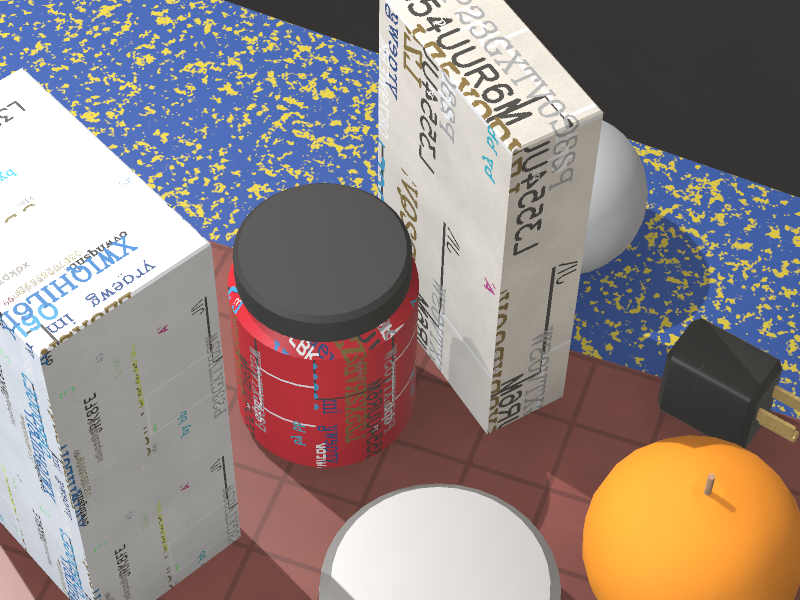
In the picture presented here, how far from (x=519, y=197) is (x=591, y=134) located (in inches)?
1.25

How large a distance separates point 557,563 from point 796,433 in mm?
106

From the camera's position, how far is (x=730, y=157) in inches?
47.96

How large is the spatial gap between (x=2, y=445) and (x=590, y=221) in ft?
0.809

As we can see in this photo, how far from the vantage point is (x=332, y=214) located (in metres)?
0.702

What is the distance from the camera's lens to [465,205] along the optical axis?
682 mm

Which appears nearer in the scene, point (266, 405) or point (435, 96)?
point (435, 96)

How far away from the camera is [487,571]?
0.685 meters

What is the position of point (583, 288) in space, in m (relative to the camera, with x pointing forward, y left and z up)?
(0.807, -0.076, 0.005)

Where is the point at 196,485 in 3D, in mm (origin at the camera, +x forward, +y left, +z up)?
(681, 71, -65)

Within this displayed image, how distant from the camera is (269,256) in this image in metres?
0.690

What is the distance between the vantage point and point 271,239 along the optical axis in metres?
0.694

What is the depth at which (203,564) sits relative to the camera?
72.4cm

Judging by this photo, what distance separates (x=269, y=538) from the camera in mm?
732

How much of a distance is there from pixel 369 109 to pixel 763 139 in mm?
405

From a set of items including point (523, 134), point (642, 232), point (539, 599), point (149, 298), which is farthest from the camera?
point (642, 232)

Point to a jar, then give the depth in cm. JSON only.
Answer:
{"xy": [324, 324], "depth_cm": 67.5}

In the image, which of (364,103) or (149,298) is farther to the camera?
(364,103)
